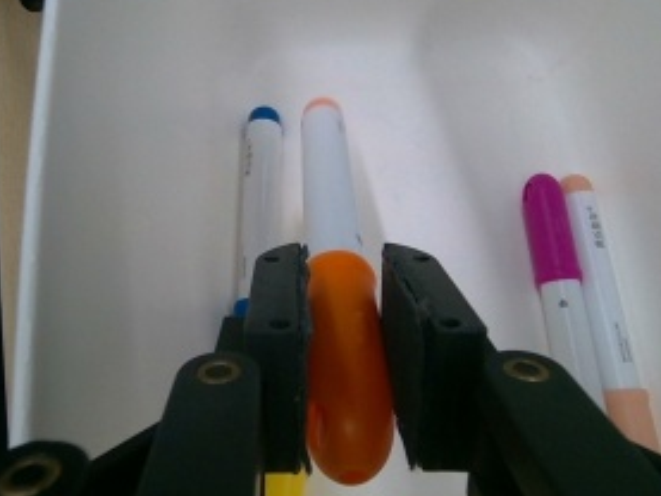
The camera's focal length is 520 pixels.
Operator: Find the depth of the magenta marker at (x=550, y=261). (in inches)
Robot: It's about 8.1 inches away.
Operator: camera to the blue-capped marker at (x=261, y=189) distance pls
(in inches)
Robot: That's 8.2 inches.
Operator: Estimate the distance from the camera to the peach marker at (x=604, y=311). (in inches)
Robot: Maybe 7.9 inches.
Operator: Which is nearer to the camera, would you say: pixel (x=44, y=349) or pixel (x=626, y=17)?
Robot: Pixel (x=44, y=349) is nearer.
